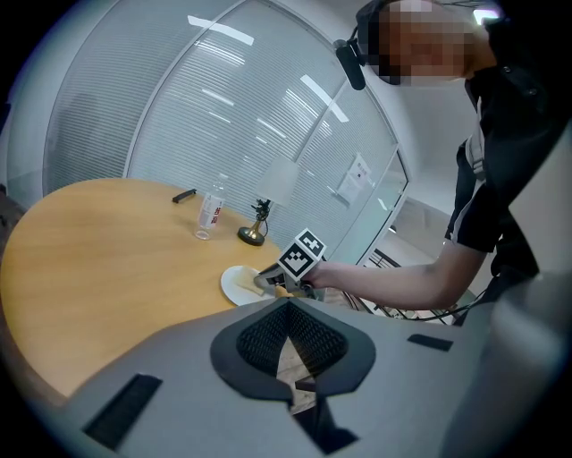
far object the point at x=209, y=255 vs the point at x=198, y=301:
point at x=209, y=255
range offset the point at x=266, y=111 behind the point at x=299, y=320 (m):
0.649
the point at x=351, y=282 depth (from camera) (m):
0.249
camera range to the point at x=238, y=180 (m):
0.885
the point at x=209, y=255–the point at x=238, y=180 distance (m):
0.670
